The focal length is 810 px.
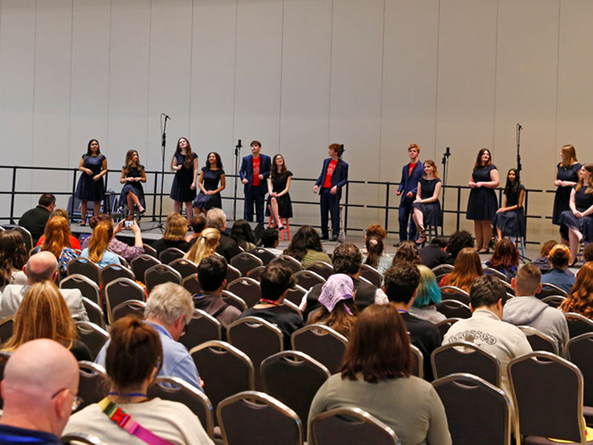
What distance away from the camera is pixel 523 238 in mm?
11128

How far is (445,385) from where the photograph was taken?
3039mm

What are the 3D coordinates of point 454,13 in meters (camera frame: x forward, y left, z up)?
(12.68, -2.51, 3.31)

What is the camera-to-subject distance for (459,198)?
12.4 meters

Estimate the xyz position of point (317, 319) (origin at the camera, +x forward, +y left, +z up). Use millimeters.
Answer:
(4150, -110, -496)

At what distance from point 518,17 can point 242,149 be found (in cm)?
518

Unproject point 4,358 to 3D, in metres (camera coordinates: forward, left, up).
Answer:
(3.09, 1.11, -0.52)

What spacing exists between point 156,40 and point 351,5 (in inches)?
152

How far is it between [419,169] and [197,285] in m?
6.08

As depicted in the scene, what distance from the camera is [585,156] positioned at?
473 inches

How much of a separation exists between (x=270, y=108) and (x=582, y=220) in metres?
6.17

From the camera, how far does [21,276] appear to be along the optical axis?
187 inches

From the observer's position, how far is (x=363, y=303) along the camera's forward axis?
4.59 m

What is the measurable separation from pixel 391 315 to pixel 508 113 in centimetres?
1046

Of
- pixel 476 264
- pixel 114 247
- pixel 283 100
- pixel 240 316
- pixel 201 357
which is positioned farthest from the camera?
pixel 283 100

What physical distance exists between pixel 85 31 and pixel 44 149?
243 centimetres

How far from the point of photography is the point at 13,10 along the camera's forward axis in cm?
1592

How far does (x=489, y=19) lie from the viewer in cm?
1248

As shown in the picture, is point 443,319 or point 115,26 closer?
point 443,319

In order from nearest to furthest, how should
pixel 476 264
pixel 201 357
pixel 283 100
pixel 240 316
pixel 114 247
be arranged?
pixel 201 357 < pixel 240 316 < pixel 476 264 < pixel 114 247 < pixel 283 100

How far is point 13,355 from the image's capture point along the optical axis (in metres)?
1.74

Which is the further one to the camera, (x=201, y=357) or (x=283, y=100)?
(x=283, y=100)

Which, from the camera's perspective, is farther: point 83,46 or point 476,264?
point 83,46
